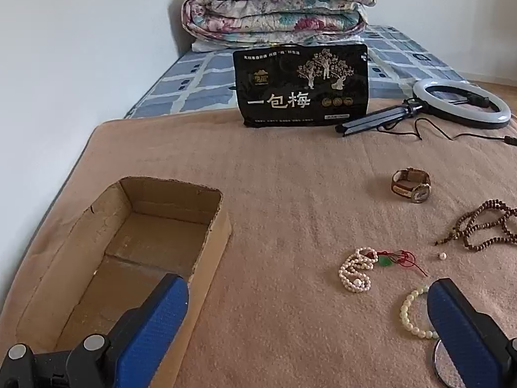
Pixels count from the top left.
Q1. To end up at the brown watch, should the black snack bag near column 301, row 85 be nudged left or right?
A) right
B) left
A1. A)

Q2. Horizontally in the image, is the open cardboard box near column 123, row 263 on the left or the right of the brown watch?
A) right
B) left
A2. B)

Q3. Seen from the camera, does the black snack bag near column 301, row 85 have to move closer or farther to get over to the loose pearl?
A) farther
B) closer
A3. B)

